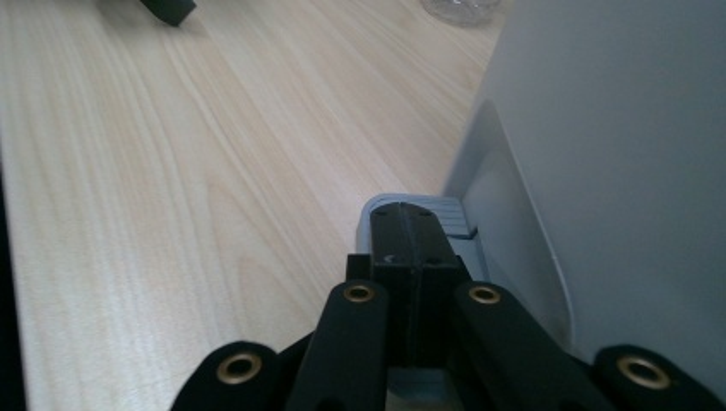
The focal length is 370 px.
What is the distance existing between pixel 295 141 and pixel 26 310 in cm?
11.9

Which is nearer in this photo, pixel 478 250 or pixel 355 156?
pixel 478 250

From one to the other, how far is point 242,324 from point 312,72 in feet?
0.499

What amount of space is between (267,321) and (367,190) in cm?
7.2

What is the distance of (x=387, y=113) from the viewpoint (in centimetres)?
20.7

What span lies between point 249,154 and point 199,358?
9.1 cm

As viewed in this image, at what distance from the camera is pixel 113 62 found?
0.658 ft

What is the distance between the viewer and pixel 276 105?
198 millimetres

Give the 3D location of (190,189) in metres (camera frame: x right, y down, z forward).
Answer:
(-0.073, -0.007, 0.158)

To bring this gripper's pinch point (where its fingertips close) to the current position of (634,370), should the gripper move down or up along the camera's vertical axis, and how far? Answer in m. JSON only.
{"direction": "down", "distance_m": 0.018}

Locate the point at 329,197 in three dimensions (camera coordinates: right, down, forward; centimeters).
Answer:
(-1.5, -0.3, 16.5)

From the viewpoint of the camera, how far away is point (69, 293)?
0.409 ft

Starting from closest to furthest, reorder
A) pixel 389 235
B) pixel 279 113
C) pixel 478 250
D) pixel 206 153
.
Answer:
pixel 389 235
pixel 478 250
pixel 206 153
pixel 279 113

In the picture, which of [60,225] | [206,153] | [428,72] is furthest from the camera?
[428,72]

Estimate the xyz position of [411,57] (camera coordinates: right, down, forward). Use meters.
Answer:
(0.033, -0.099, 0.248)

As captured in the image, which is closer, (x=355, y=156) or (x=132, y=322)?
(x=132, y=322)

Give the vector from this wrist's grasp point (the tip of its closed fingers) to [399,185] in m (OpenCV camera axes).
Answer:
(0.009, -0.016, 0.063)

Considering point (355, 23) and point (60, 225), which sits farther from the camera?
point (355, 23)

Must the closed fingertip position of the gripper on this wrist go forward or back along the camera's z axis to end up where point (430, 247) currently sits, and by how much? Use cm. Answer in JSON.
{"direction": "back", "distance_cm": 3.2}

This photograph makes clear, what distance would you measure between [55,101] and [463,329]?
0.211m

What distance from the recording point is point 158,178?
15.8 cm

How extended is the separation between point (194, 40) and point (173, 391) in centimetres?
19.8

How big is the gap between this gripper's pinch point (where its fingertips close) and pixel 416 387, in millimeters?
45

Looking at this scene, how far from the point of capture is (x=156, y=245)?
0.458ft

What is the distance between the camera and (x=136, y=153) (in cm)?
16.5

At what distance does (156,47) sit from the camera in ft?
0.705

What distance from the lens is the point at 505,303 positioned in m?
0.065
